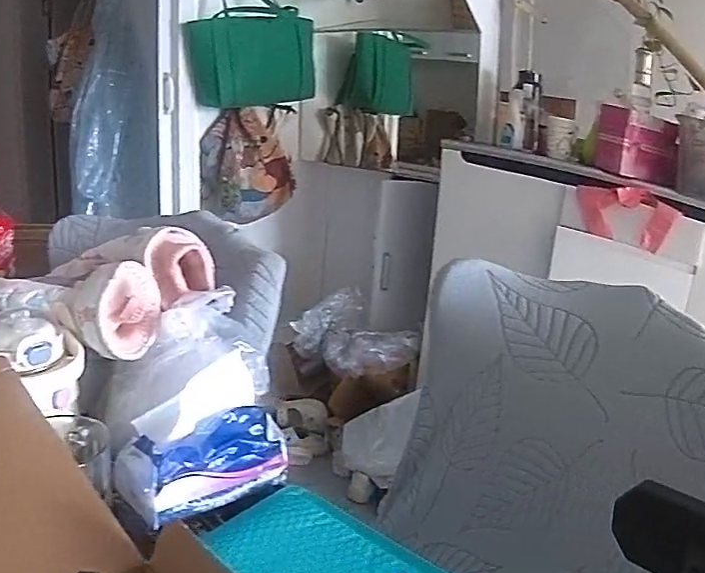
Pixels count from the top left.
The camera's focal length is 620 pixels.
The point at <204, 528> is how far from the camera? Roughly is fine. 48 cm.
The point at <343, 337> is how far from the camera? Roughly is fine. 202 cm.
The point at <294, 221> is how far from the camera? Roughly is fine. 240 cm.
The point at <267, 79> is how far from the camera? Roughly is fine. 194 cm.
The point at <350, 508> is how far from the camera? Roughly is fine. 169 cm.
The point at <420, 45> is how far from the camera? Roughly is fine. 250 cm.
